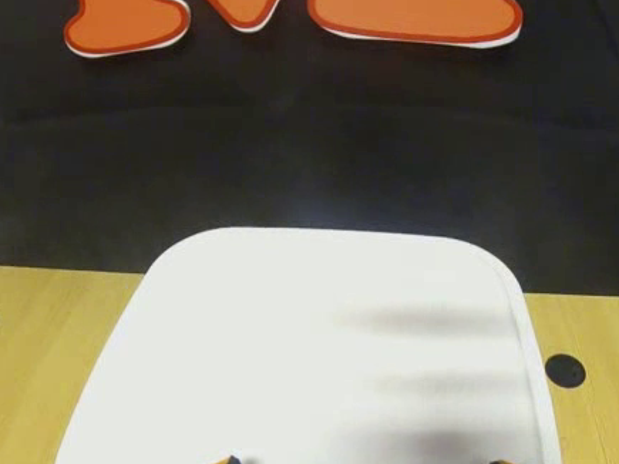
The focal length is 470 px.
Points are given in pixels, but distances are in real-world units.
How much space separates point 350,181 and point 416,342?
0.837 feet

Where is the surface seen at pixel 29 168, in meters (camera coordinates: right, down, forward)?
(-0.336, -0.097, 0.471)

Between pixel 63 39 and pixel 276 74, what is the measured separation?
19.9cm

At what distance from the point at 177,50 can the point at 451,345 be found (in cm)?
31.9

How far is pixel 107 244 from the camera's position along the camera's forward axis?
584mm

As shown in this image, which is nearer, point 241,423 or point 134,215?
point 241,423

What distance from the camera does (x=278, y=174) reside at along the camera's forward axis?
1.437 feet

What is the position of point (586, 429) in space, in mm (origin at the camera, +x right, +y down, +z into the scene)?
(299, 235, 384)

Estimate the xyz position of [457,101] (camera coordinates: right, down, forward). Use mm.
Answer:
(115, -122, 341)

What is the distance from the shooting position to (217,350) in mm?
205

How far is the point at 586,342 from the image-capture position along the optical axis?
487 mm

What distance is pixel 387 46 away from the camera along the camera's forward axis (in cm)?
31.3

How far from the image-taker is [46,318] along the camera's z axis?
596 mm

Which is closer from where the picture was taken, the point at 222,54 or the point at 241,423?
the point at 241,423

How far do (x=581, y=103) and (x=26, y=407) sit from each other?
70.3 cm

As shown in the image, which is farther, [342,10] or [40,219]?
[40,219]

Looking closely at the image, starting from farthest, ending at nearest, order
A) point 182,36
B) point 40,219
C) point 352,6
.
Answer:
1. point 40,219
2. point 182,36
3. point 352,6

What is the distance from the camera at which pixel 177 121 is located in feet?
1.305

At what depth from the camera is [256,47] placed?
0.329m

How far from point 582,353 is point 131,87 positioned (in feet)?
1.947

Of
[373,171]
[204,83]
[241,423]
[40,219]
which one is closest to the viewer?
[241,423]

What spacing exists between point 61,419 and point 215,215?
334 mm

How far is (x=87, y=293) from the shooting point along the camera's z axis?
63.5cm
